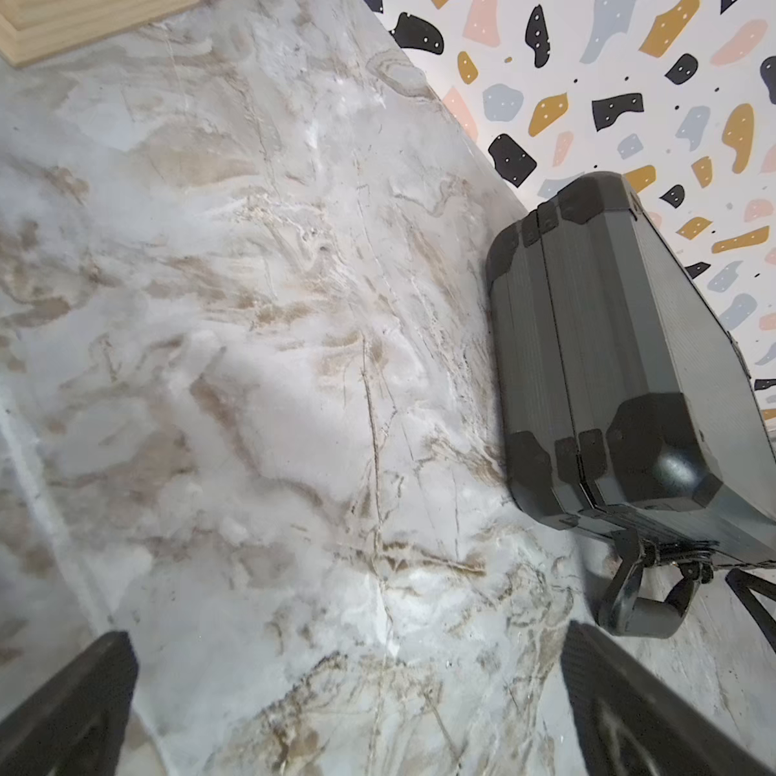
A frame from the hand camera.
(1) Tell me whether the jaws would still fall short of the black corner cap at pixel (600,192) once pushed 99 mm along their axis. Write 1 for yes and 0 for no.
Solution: 1
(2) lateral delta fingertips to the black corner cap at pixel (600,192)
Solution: Right 161 mm.
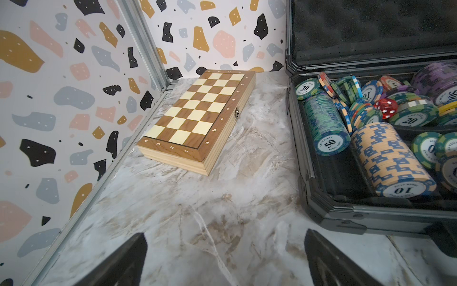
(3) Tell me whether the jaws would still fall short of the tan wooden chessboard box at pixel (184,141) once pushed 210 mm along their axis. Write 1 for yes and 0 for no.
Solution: 0
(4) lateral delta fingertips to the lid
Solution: Right 175 mm.
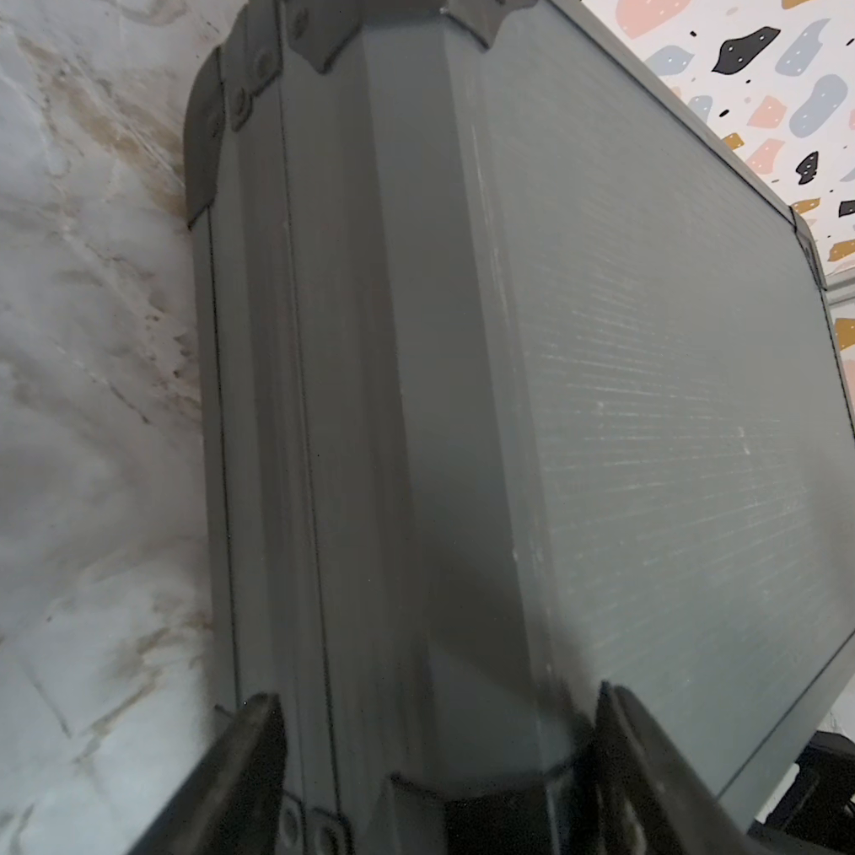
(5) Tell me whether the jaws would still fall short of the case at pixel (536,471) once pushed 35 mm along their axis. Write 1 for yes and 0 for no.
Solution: 0
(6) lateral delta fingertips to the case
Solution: Right 16 mm.
